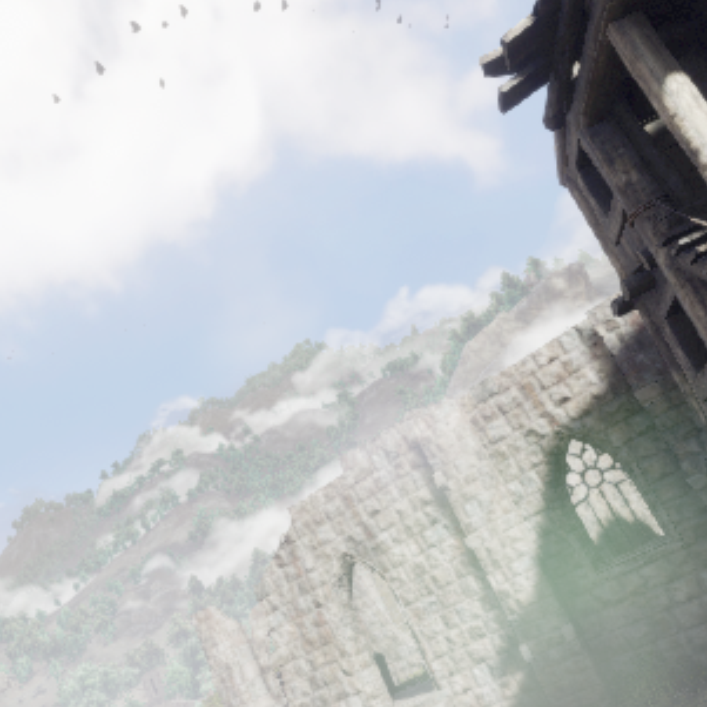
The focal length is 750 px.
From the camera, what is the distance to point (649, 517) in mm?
26112

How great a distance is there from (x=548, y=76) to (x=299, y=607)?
15153 mm

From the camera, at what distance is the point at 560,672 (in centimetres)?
1625

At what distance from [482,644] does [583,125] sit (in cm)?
1210

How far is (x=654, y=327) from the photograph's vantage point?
483 inches

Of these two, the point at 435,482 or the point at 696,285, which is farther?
the point at 435,482

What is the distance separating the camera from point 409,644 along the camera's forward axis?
97.0ft

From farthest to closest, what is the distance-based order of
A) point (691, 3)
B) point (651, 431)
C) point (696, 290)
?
point (651, 431) > point (691, 3) > point (696, 290)

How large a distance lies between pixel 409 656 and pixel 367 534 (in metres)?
12.5

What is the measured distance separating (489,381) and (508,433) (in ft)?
4.29

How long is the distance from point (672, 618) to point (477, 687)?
4838mm

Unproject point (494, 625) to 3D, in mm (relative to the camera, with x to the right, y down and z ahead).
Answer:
(3292, 6443, 17515)

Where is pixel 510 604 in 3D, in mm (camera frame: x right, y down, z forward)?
(3558, 5753, 16981)

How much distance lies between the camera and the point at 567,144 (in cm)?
1264

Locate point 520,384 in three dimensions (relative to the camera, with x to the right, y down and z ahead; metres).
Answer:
(3.87, 0.76, 17.70)

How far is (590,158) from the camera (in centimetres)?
1182

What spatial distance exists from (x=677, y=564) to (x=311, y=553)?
929cm

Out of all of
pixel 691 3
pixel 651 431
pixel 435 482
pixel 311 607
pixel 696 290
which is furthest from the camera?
pixel 311 607

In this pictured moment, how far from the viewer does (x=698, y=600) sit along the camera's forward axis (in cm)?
1529

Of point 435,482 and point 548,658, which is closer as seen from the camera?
point 548,658

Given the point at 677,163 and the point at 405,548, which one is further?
the point at 405,548

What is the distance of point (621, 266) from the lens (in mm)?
12658

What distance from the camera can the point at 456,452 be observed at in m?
18.0
